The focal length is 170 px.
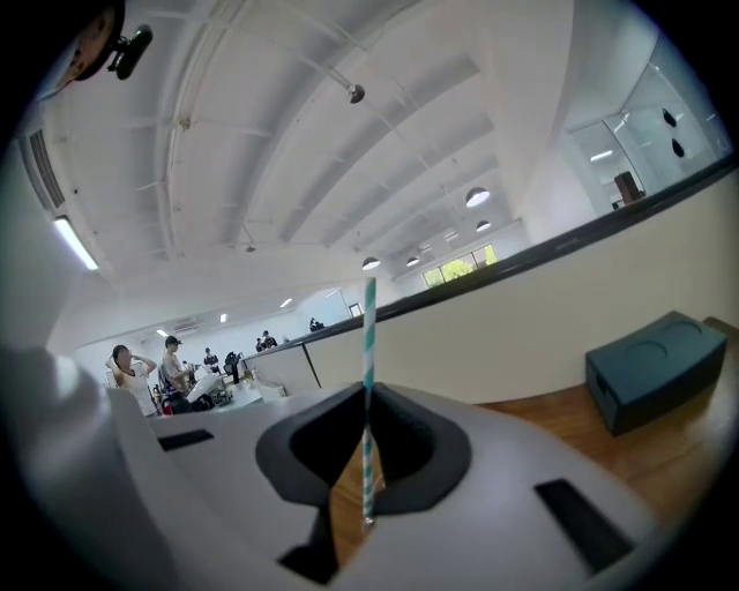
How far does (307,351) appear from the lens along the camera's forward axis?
73.3cm

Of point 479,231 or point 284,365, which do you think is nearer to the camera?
point 284,365

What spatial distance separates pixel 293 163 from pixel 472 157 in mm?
3825

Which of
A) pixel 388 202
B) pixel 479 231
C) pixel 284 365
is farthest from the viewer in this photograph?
pixel 479 231

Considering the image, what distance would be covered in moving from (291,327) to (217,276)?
259.3 cm

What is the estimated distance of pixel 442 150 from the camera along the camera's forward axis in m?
2.868

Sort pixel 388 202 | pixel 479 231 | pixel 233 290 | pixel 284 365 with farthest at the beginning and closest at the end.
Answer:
1. pixel 479 231
2. pixel 388 202
3. pixel 233 290
4. pixel 284 365

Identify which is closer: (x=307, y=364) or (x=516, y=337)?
(x=516, y=337)

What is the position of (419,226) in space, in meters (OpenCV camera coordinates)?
(1.533, -2.190, 5.217)

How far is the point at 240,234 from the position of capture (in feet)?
10.182

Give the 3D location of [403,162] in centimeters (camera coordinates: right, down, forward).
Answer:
(67.4, -280.5, 310.5)

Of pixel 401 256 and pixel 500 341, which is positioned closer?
pixel 500 341

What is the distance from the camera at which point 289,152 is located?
2130 mm

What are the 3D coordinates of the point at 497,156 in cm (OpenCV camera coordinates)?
(307.7, -341.8, 302.6)

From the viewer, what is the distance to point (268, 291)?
3.842 m

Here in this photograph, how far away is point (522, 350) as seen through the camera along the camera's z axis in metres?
0.266

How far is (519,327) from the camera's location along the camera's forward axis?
0.268 meters

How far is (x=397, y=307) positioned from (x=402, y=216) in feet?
16.453

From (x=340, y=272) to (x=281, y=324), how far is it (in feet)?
8.056

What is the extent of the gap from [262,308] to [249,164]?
4.050 meters

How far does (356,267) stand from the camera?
5.430 m

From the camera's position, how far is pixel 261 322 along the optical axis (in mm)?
4934

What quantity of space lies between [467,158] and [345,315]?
544.1cm
